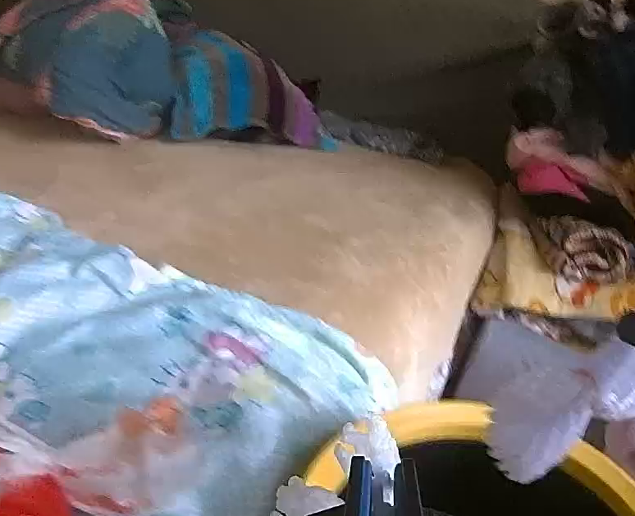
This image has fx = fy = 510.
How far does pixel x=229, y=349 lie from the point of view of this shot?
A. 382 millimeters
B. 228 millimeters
A
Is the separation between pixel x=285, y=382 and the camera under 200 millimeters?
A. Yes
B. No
B
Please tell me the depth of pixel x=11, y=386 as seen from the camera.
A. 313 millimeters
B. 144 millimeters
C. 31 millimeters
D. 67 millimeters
A
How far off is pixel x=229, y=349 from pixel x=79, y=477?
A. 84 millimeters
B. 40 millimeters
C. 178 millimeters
C
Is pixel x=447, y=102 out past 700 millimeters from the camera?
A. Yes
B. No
A
